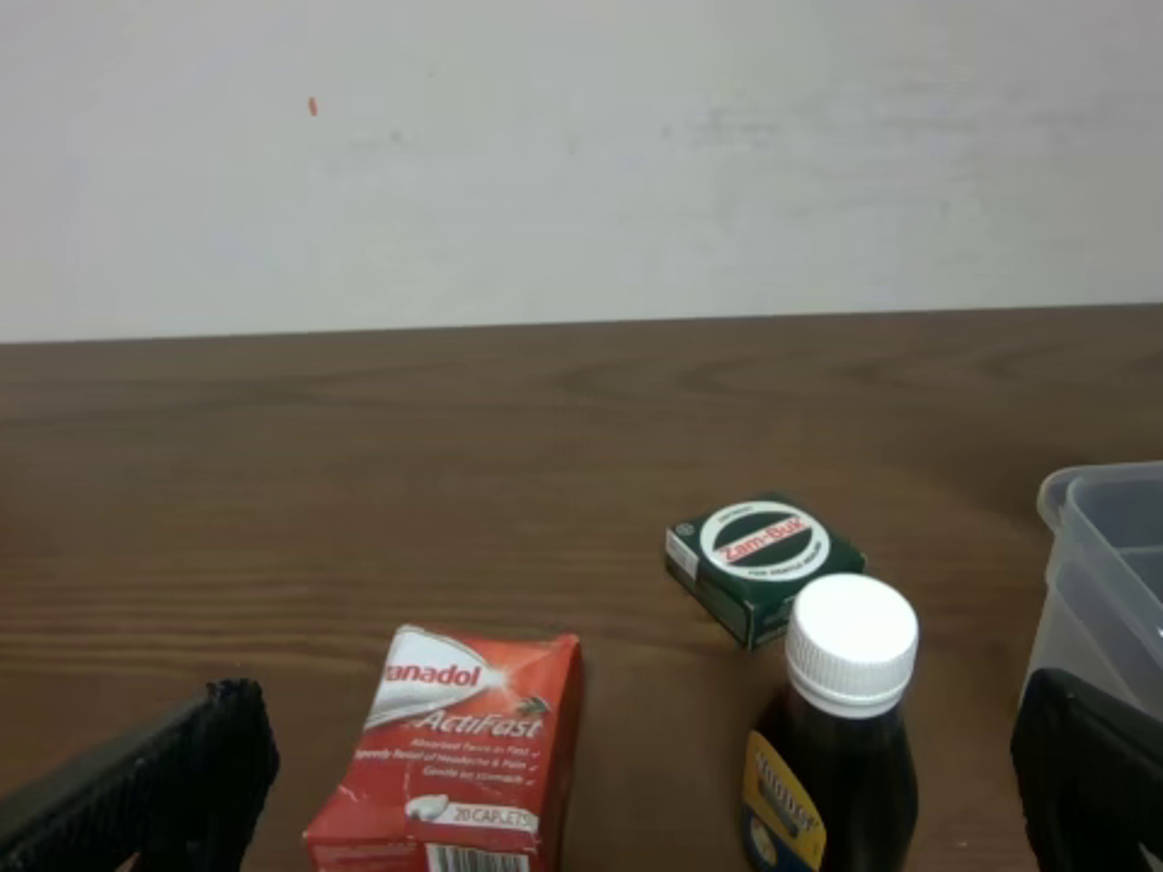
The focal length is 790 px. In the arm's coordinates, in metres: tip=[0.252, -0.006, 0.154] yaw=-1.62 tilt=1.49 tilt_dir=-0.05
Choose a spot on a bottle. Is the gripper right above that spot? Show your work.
Bottle: pixel (829, 795)
Where the gripper would land: below the image
Gap right in the image ≈ 0.051 m
Gap up in the image ≈ 0.060 m
Image right, in the arm's axes = (cos(yaw), sin(yaw)) = (cos(-1.62), sin(-1.62)) = (-0.049, -0.999)
Image up, in the arm's axes = (-sin(yaw), cos(yaw)) = (0.999, -0.049)
Move = gap right × image right + gap up × image up = 0.051 × (-0.049, -0.999) + 0.060 × (0.999, -0.049) = (0.057, -0.054) m
New position = tip + move = (0.252, -0.006) + (0.057, -0.054) = (0.309, -0.060) m
Distance to move = √(0.057² + (-0.054)²) = 0.079 m
Lined up (within 0.02 m)? 0.079 ≥ 0.02, so no
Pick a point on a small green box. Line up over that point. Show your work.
Small green box: pixel (754, 548)
Where the gripper would land: below the image
Gap right in the image ≈ 0.055 m
Gap up in the image ≈ 0.206 m
Image right, in the arm's axes = (cos(yaw), sin(yaw)) = (cos(-1.62), sin(-1.62)) = (-0.049, -0.999)
Image up, in the arm's axes = (-sin(yaw), cos(yaw)) = (0.999, -0.049)
Move = gap right × image right + gap up × image up = 0.055 × (-0.049, -0.999) + 0.206 × (0.999, -0.049) = (0.203, -0.065) m
New position = tip + move = (0.252, -0.006) + (0.203, -0.065) = (0.455, -0.071) m
Distance to move = √(0.203² + (-0.065)²) = 0.213 m
Lined up before the move (within 0.02 m)? 0.213 ≥ 0.02, so no
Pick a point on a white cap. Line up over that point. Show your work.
White cap: pixel (851, 640)
Where the gripper would land: below the image
Gap right in the image ≈ 0.053 m
Gap up in the image ≈ 0.068 m
Image right, in the arm's axes = (cos(yaw), sin(yaw)) = (cos(-1.62), sin(-1.62)) = (-0.049, -0.999)
Image up, in the arm's axes = (-sin(yaw), cos(yaw)) = (0.999, -0.049)
Move = gap right × image right + gap up × image up = 0.053 × (-0.049, -0.999) + 0.068 × (0.999, -0.049) = (0.065, -0.056) m
New position = tip + move = (0.252, -0.006) + (0.065, -0.056) = (0.317, -0.062) m
Distance to move = √(0.065² + (-0.056)²) = 0.086 m
Lined up before the move (within 0.02 m)? 0.086 ≥ 0.02, so no
